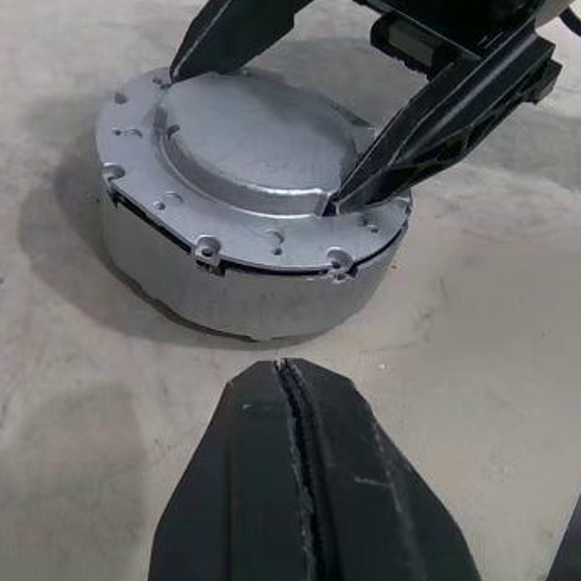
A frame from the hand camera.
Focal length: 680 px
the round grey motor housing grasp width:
87 mm
